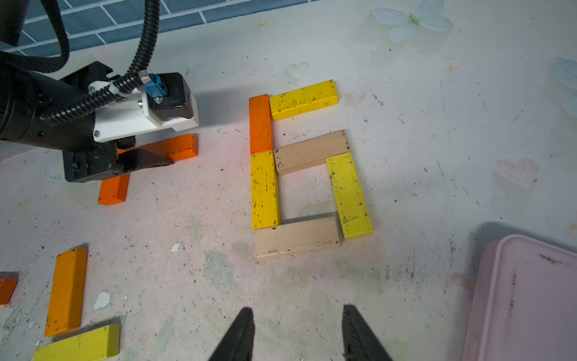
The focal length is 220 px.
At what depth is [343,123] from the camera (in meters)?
0.29

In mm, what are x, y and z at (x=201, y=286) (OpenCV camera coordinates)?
(-97, 111, 240)

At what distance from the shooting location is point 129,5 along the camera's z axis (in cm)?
44.6

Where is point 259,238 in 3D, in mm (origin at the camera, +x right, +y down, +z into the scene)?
(-31, 59, 235)

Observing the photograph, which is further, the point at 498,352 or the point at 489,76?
the point at 489,76

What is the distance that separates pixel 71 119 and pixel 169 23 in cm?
39.5

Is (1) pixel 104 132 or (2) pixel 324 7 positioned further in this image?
(2) pixel 324 7

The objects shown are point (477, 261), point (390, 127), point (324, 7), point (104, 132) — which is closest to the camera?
point (477, 261)

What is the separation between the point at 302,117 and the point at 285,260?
17.7cm

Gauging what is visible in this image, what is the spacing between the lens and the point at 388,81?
0.991ft

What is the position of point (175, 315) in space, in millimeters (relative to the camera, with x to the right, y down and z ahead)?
(-123, 137, 234)

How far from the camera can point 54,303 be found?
0.25 m

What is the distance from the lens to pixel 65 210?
325 mm

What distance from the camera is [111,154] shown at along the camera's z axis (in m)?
0.23

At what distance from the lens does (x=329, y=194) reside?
255 millimetres

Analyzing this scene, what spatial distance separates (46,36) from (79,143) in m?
0.49

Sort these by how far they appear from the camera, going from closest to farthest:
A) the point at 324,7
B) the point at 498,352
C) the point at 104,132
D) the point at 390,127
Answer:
the point at 498,352
the point at 104,132
the point at 390,127
the point at 324,7

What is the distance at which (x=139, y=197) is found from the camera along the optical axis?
307 mm

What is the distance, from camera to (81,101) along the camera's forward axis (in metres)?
0.18

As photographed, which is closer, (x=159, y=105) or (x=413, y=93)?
(x=159, y=105)

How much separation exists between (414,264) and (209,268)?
0.713ft

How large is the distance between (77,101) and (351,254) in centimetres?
27.2

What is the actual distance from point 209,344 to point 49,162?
403mm
